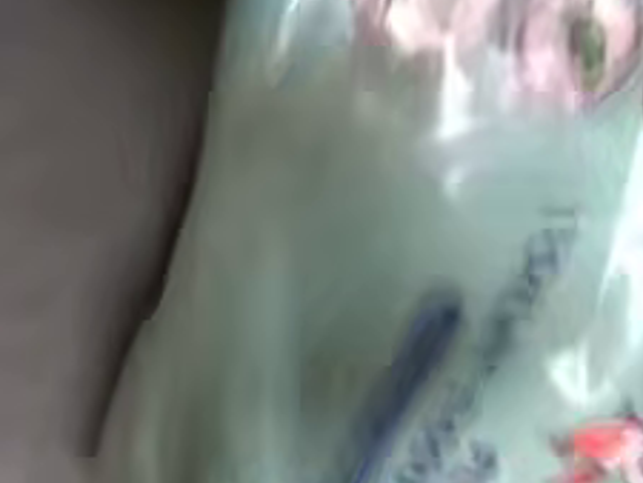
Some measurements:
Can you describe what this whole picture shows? It is a blurry close-up of a glossy, pale green surface with dark blue markings, pink patches at the top and a bright red patch at the lower right. A plain grey-brown area fills the left side. White glare shows up in several places.
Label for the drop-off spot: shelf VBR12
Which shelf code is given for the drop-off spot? Shelf VBR12
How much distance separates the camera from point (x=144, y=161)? 14.3 cm.
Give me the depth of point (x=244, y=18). 13.5 cm.
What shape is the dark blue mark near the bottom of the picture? It is a long, narrow slanted stripe with a rounded upper end.
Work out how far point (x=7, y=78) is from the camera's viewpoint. 13.4 cm.
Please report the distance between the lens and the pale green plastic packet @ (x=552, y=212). 15.0 cm.
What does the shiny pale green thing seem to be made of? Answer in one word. Plastic
